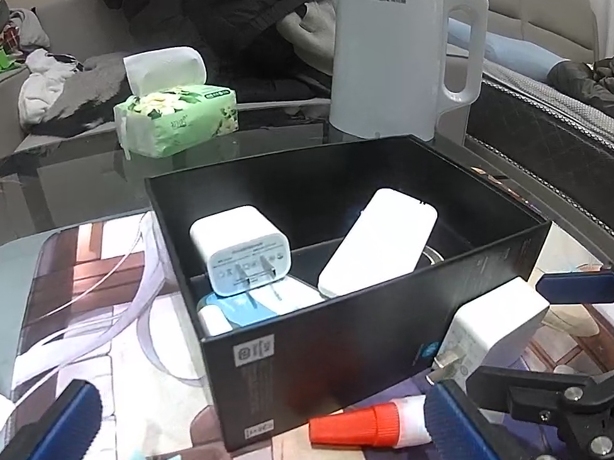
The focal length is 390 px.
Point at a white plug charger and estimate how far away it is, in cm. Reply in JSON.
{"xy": [238, 249], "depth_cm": 18.4}
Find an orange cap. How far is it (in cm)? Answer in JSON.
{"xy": [366, 421], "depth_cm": 14.3}
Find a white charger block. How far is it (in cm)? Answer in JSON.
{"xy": [496, 327], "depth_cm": 14.3}
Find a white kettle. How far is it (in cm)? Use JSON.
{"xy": [392, 48], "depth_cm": 37.1}
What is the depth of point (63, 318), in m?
0.212
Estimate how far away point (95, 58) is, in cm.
98.5
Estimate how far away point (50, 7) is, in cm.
92.3
